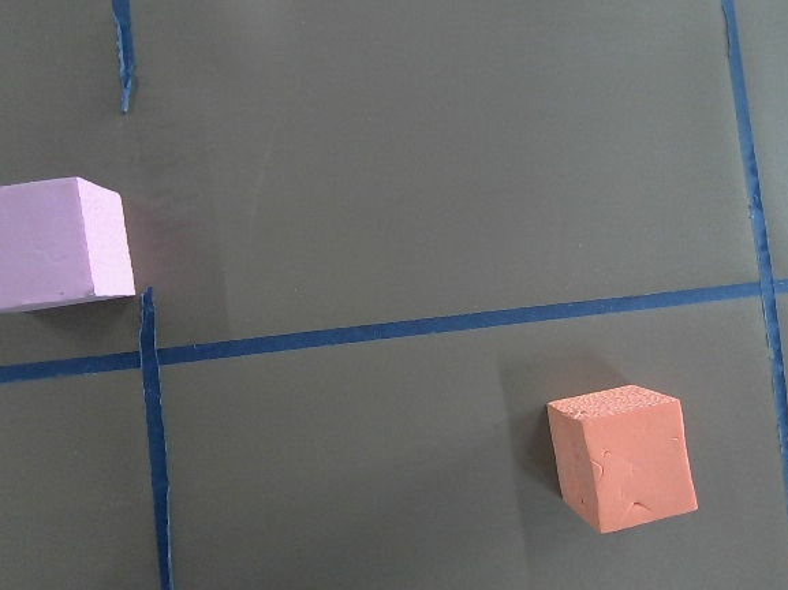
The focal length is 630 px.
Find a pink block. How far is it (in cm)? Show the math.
Position in the image: (64, 256)
Edges: (50, 181), (68, 304)
Span in the image = √((68 - 50)² + (304 - 181)²) = 124 px
Real span ≈ 6.1 cm
Distance from the camera = focal length × real span / span in the image = 630 × 6.1 / 124 = 31.0 cm
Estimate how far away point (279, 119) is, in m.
0.39
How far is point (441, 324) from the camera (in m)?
0.40
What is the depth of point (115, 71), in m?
0.38
